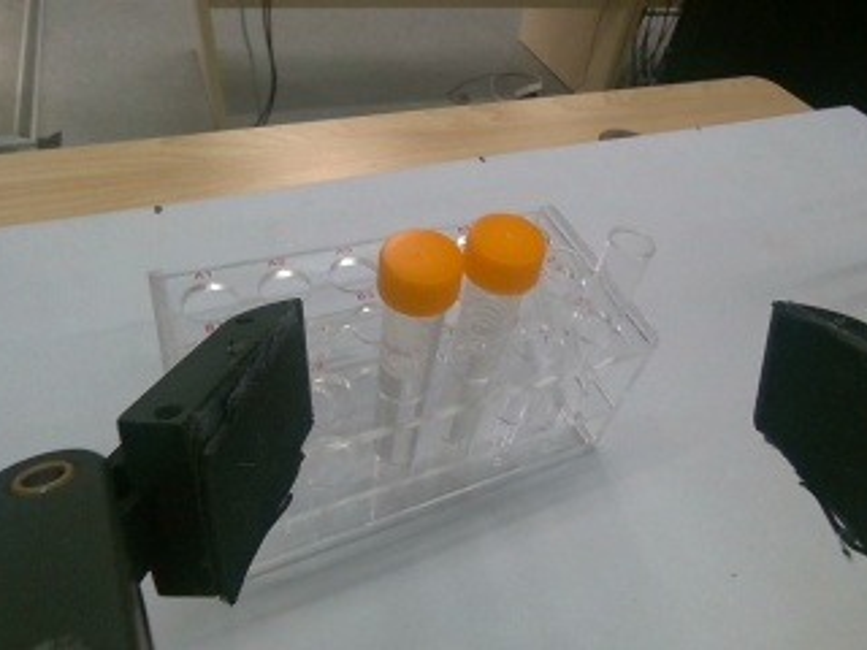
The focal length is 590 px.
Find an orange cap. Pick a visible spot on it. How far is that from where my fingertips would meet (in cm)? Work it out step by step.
Where the fingertips would meet: pixel (526, 335), depth ~ 11.2 cm
Orange cap: pixel (421, 258), depth ~ 14.3 cm
Ahead = object depth - fingertip depth = 14.3 - 11.2 = 3.1 cm
Right of the fingertips ~ -2.3 cm
Down from the fingertips ~ -1.8 cm
Total distance = sqrt(ahead**2 + right**2 + down**2) = sqrt(3.1**2 + (-2.3)**2 + (-1.8)**2) = 4.3 cm
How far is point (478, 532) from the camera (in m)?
0.224
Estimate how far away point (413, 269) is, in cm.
14.0
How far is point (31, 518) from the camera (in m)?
0.054
